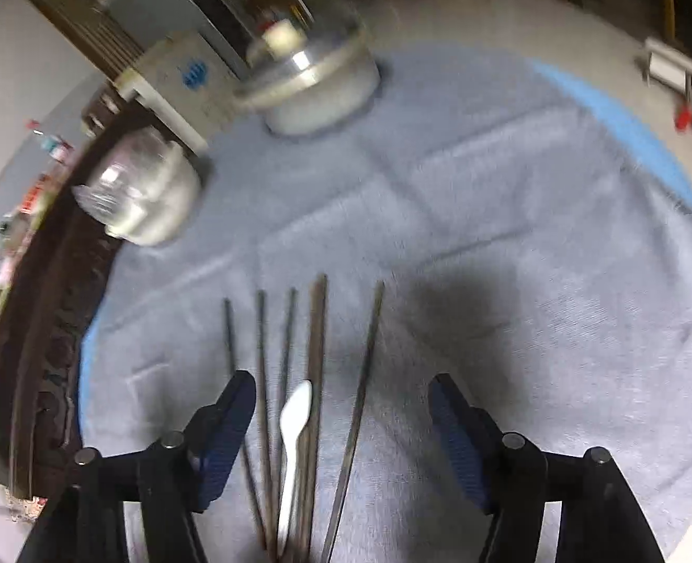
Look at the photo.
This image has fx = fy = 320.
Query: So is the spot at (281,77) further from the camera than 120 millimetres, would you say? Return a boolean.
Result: True
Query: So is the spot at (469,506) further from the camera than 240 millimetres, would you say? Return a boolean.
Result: False
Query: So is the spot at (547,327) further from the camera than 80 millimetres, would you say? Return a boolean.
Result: True
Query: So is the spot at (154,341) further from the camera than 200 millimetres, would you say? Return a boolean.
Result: True
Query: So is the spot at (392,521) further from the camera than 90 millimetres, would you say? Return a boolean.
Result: True
